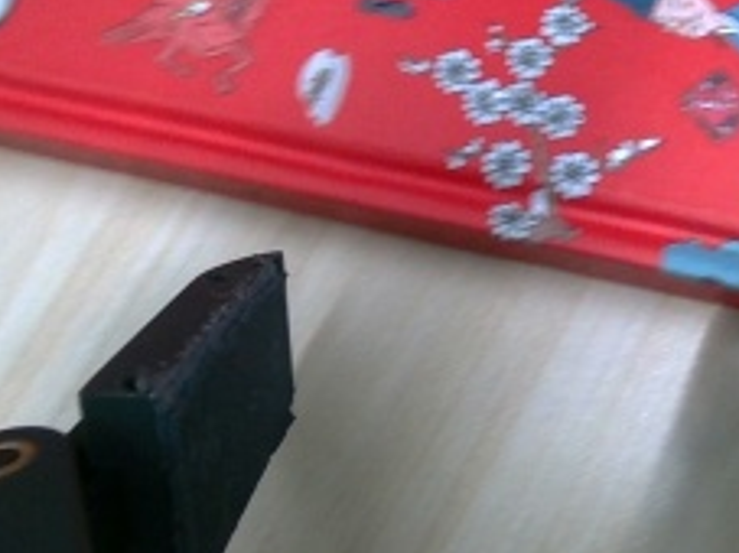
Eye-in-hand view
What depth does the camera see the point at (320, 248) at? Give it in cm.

11.6

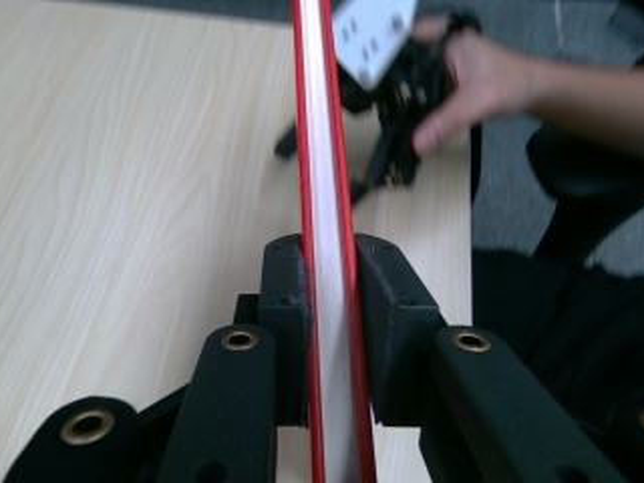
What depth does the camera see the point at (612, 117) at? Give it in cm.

36.2

